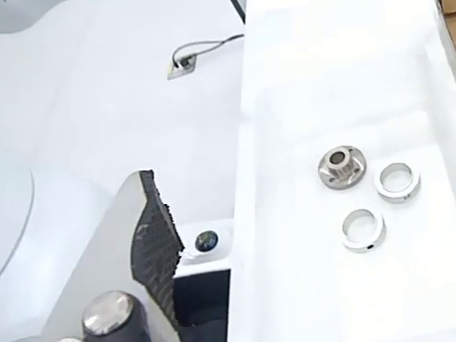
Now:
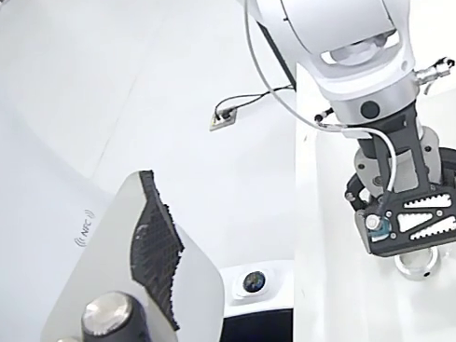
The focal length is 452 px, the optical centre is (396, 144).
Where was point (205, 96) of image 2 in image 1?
[161, 42]
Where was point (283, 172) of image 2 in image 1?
[245, 125]
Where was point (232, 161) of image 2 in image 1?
[191, 112]
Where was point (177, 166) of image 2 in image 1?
[133, 116]
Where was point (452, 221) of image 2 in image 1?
moved
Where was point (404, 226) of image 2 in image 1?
moved
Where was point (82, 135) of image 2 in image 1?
[32, 81]
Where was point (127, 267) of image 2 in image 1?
on the gripper
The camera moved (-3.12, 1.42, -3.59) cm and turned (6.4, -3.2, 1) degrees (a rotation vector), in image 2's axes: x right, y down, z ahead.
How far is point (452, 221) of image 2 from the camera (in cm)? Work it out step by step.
In image 1: it moved, so can't triangulate
Estimated depth ≈ 29.7 cm
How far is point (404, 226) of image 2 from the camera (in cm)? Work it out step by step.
In image 1: it moved, so can't triangulate
Estimated depth ≈ 30.2 cm
